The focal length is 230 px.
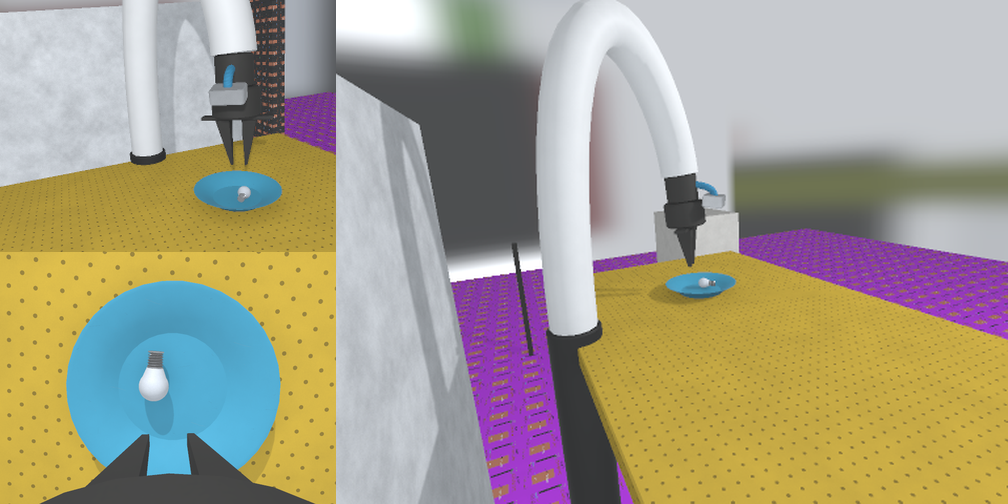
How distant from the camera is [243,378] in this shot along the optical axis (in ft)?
0.56

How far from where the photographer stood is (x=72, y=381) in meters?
0.16

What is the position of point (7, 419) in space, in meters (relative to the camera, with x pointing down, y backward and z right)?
(0.034, -0.191, -0.133)

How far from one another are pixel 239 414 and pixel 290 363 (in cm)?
5.7

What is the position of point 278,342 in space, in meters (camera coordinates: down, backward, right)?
(-0.027, -0.177, 0.085)

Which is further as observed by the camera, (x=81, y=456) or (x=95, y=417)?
(x=81, y=456)

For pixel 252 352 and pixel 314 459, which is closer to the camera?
pixel 252 352

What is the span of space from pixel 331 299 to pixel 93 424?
201 millimetres

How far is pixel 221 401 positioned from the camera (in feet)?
0.59

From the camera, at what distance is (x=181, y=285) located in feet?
0.50

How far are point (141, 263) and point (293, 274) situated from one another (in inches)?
4.45

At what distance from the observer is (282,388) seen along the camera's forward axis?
182 millimetres

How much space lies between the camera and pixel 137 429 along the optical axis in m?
0.18

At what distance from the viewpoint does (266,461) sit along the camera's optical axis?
19.1 cm

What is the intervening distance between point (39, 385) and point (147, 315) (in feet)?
0.34

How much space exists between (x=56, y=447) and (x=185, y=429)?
0.11 meters

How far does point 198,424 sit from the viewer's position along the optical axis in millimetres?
184

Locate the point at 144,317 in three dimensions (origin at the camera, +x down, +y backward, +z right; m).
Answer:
(-0.043, -0.165, -0.017)

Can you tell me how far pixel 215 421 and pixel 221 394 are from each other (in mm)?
22

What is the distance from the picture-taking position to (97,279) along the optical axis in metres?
0.17
